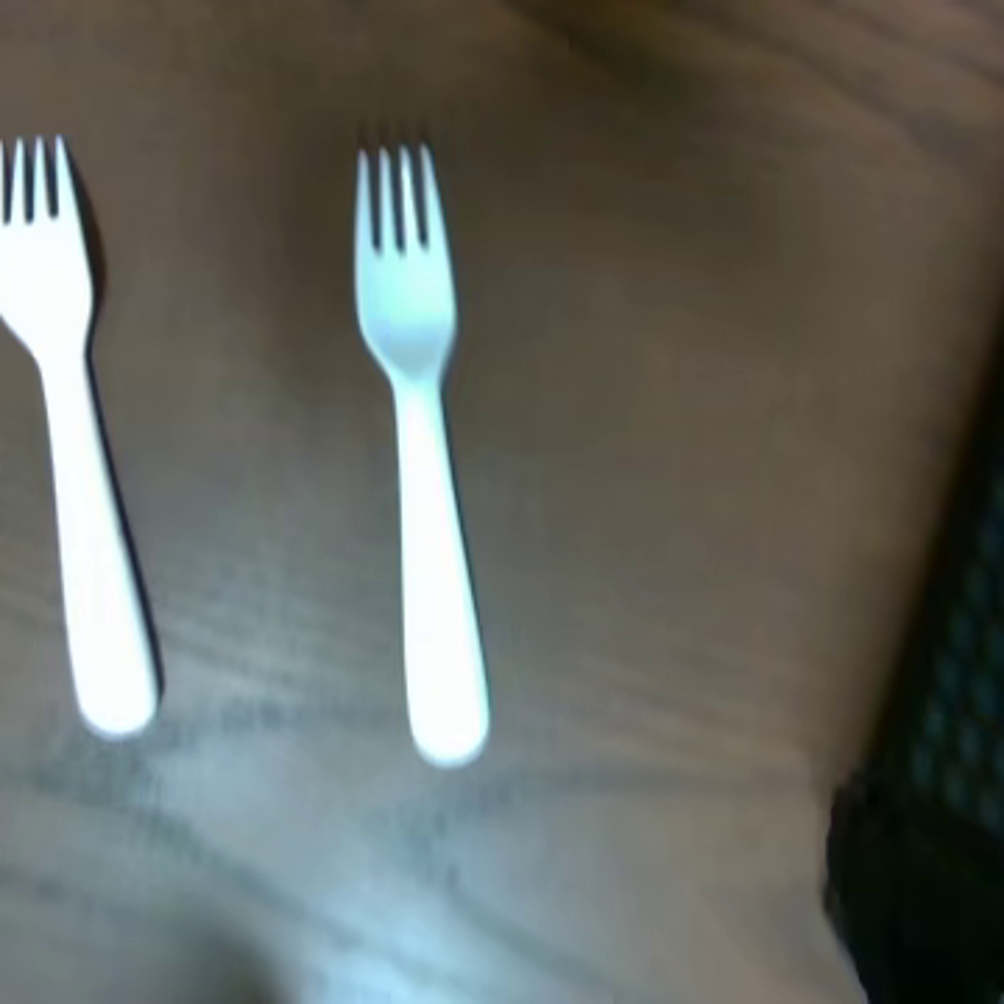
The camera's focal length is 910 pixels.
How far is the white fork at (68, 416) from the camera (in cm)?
24.2
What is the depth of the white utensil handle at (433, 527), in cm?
25.5
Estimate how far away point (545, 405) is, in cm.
24.6
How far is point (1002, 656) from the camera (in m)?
0.21
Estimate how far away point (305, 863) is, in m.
0.26
